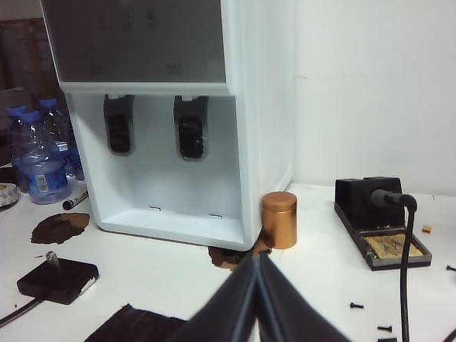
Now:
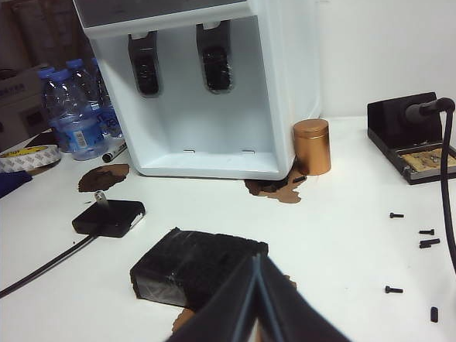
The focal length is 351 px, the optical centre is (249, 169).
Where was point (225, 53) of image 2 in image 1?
[201, 124]
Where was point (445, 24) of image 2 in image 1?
[412, 111]
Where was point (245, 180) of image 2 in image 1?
[209, 247]
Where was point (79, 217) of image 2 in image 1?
[24, 278]
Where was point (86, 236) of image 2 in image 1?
[31, 299]
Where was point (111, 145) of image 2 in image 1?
[74, 190]
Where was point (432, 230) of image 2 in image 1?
[390, 328]
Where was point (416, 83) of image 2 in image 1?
[382, 162]
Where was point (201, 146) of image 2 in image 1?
[168, 205]
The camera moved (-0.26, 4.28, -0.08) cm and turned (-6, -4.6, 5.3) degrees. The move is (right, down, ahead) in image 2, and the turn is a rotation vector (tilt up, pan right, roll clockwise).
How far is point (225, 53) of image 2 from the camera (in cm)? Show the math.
In image 1: (201, 124)
Lens distortion: small
Without the rotation = (201, 124) rotated by (6, 4.6, -5.3) degrees = (223, 90)
Parallax in y = 90 - 53 = 37 px
Pixels from centre = 90 - 169 = -79 px
Depth = (focal length * move down - pixels from centre * move ahead) / parallax = (351 * 4.28 - (-79) * (-0.08)) / 37 = (1502.28 - 6.32) / 37 = 1495.96 / 37 = 40.4 cm
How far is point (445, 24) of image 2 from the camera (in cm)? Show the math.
In image 1: (412, 111)
Lens distortion: small
Without the rotation = (412, 111) rotated by (6, 4.6, -5.3) degrees = (444, 52)
Parallax in y = 52 - 24 = 28 px
Pixels from centre = 52 - 169 = -117 px
Depth = (focal length * move down - pixels from centre * move ahead) / parallax = (351 * 4.28 - (-117) * (-0.08)) / 28 = (1502.28 - 9.36) / 28 = 1492.92 / 28 = 53.3 cm
